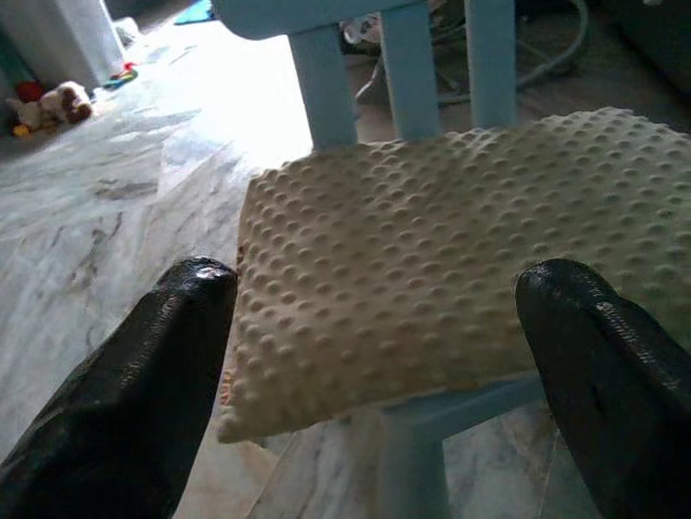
Please compute the straight-line distance between the spot at pixel (550, 242) and the spot at pixel (485, 151). In meters, please.
=> 0.118
Please compute the straight-line distance between the spot at pixel (159, 123) and the spot at pixel (306, 316). In meters, please.
=> 1.174
Please compute the straight-line distance between the spot at pixel (273, 471) and the spot at pixel (586, 362). In meters, please.
=> 0.567
Compute the depth of the spot at pixel (159, 123) in camera coordinates. In meters, please.
=> 1.266
Find the depth of the spot at pixel (485, 151). In meters, please.
=> 0.394
What depth would a depth sensor at the camera report for the spot at pixel (586, 362) (meters)?
=> 0.073
How far is the spot at pixel (36, 363) beyond the spot at pixel (306, 316) as seen from the camera (meters)?
=> 0.438
